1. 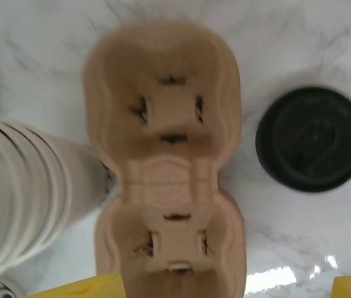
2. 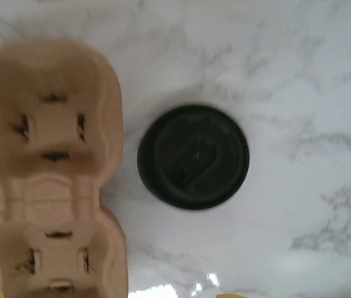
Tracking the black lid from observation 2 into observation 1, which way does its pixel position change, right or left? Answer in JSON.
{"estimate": "right"}
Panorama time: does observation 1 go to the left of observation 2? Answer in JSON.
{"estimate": "yes"}
